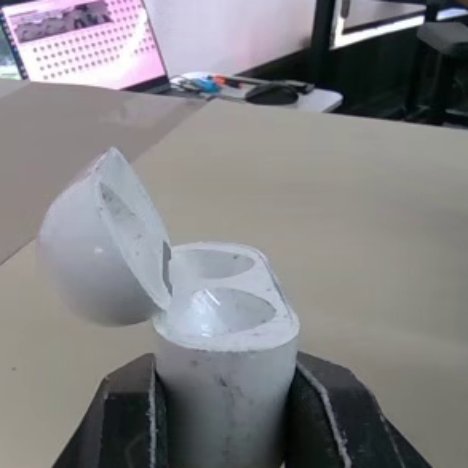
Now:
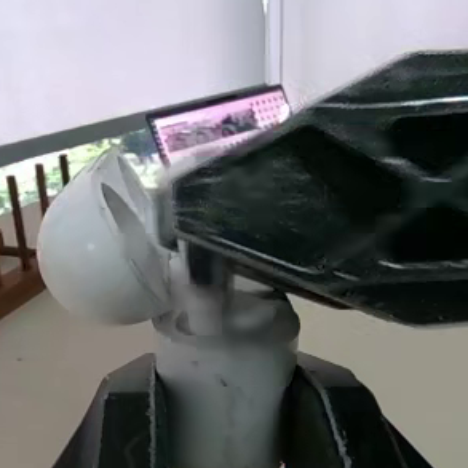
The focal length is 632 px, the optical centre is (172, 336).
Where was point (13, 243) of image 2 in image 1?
out of view
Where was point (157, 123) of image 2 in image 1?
[5, 11]
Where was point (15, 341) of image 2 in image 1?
out of view
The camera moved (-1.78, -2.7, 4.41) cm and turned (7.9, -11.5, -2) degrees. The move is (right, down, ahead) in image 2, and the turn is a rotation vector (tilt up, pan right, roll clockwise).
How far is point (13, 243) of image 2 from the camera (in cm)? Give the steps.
Same point in image 1: out of view, so can't triangulate
Depth by eye ≈ 57.8 cm
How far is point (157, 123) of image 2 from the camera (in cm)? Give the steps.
Same point in image 1: (5, 11)
Lens distortion: too large to triangulate
Depth by eye ≈ 102.3 cm
